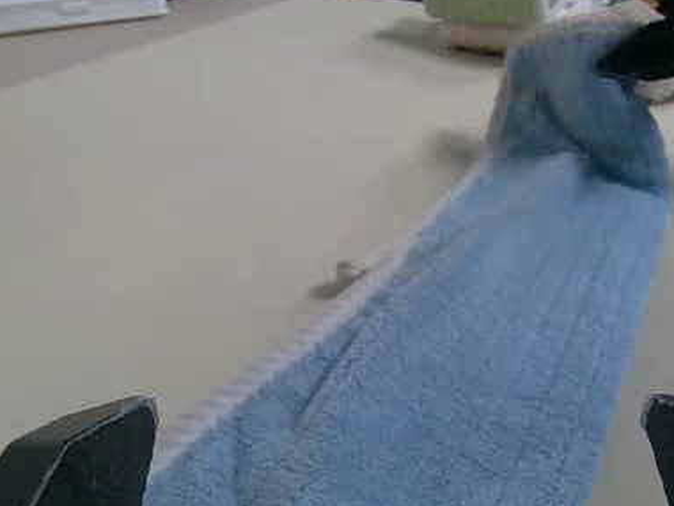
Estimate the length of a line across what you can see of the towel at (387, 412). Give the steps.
Real size ~ 11.0 cm
Edge pixels: (250, 372), (594, 472)
Size in the image = sqrt((594 - 250)**2 + (472 - 372)**2) = 358 px
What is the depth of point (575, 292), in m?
0.284
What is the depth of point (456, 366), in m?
0.236
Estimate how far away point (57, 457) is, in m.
0.073
